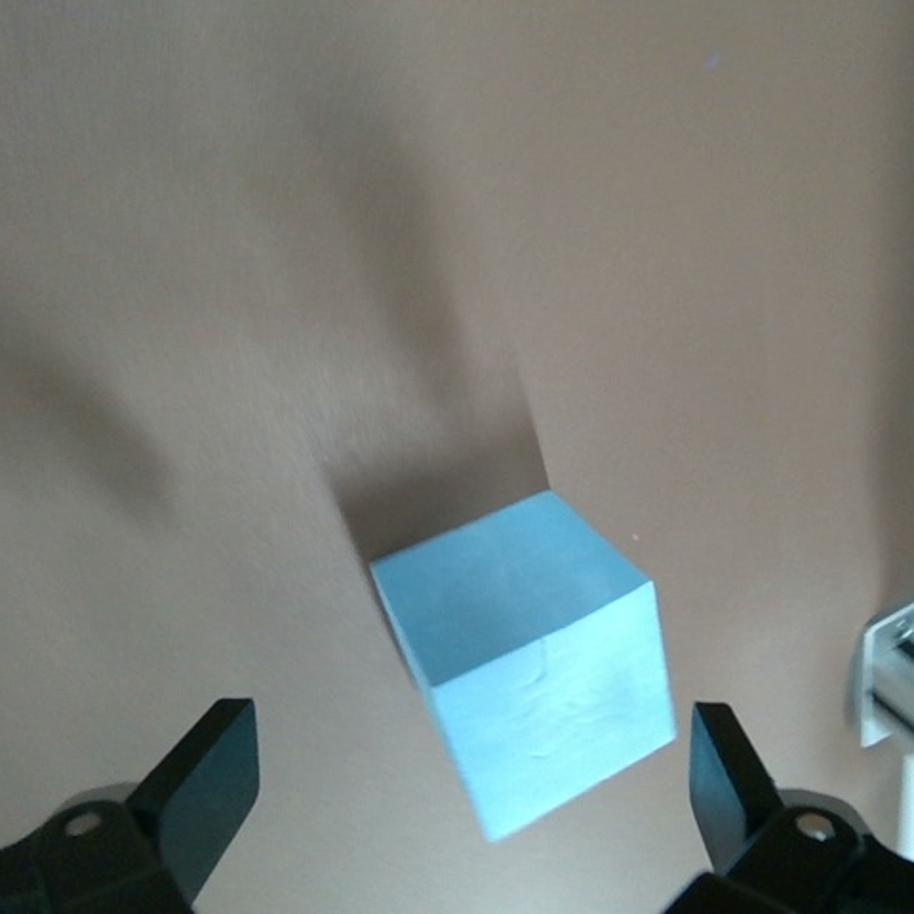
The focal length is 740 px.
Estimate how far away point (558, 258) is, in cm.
20.6
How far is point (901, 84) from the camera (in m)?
0.23
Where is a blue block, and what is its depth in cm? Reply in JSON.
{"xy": [524, 623], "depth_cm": 18.3}
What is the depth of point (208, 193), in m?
0.17
